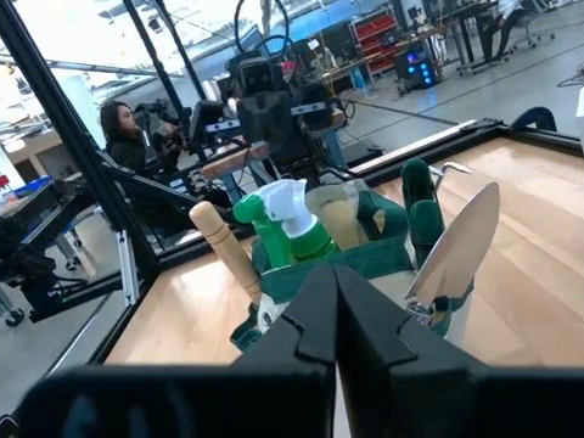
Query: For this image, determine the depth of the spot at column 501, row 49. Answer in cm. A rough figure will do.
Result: roughly 462cm
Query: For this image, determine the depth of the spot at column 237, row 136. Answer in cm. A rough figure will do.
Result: roughly 58cm
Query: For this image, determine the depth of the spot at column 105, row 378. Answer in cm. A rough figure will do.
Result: roughly 3cm
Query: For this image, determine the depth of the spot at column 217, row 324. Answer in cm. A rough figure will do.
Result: roughly 52cm
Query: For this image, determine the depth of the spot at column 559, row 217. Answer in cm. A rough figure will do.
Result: roughly 42cm
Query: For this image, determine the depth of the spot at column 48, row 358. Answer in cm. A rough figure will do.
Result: roughly 276cm
